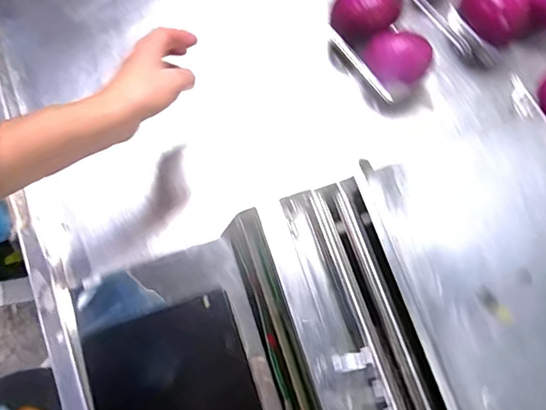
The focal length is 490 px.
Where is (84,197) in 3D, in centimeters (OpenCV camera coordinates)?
(-21.8, -1.0, 57.8)

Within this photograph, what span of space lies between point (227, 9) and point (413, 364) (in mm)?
502

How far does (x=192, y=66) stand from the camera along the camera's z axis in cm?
62.9

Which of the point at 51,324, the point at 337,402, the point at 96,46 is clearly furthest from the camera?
the point at 96,46

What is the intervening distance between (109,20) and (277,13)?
0.722 ft

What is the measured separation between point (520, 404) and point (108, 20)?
2.019ft

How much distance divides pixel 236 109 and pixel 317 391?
38.4 centimetres

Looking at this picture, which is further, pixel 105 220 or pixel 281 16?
pixel 281 16

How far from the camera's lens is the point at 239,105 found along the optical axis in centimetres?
63.2

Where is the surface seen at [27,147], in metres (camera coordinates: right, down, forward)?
(-0.179, -0.043, 0.364)

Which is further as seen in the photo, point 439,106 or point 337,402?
point 439,106

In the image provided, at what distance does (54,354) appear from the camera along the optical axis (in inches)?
19.38

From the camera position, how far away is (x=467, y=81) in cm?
60.5

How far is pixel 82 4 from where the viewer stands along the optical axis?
63.5 centimetres

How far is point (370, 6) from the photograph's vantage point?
0.55 meters

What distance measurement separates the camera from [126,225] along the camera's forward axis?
581 mm

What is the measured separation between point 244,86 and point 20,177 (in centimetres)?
32.7

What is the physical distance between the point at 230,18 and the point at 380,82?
227mm

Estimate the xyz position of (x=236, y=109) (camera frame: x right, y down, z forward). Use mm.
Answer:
(-47, -125, 631)

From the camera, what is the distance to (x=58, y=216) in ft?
1.84

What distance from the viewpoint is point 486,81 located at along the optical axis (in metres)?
0.61

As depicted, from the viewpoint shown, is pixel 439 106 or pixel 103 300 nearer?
pixel 103 300

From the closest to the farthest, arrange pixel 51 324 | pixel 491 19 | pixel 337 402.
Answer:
1. pixel 337 402
2. pixel 51 324
3. pixel 491 19
